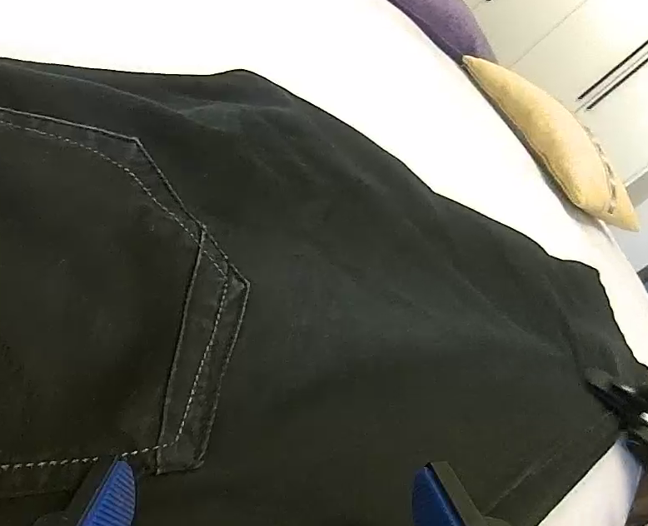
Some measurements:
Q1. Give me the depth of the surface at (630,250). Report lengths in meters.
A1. 2.19

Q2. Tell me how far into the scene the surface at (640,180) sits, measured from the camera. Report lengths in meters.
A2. 2.08

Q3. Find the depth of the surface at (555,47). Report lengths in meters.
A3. 2.12

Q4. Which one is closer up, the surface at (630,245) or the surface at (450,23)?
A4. surface at (450,23)

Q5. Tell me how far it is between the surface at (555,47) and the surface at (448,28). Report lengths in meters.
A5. 1.36

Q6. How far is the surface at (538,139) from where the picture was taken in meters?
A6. 0.96

